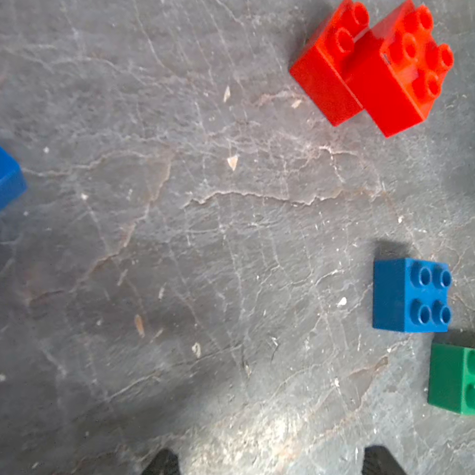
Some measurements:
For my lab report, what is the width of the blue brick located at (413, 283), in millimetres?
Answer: About 36 mm
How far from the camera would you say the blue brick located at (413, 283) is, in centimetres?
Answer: About 15.6 cm
